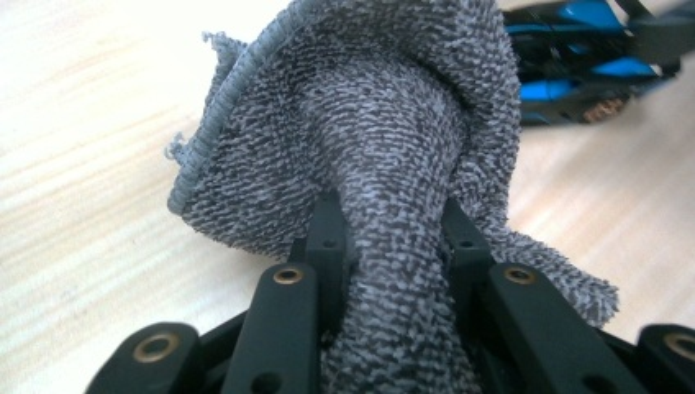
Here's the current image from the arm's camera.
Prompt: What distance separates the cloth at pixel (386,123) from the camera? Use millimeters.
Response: 82 millimetres

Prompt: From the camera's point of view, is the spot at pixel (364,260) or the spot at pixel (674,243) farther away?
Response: the spot at pixel (674,243)

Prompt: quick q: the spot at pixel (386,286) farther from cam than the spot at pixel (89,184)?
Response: no

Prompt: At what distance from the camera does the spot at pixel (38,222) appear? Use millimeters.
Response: 149 millimetres

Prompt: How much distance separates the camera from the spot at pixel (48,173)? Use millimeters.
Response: 158 millimetres

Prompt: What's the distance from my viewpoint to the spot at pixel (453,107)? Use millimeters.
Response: 91 millimetres

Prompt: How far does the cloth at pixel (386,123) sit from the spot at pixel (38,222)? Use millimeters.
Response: 157 millimetres

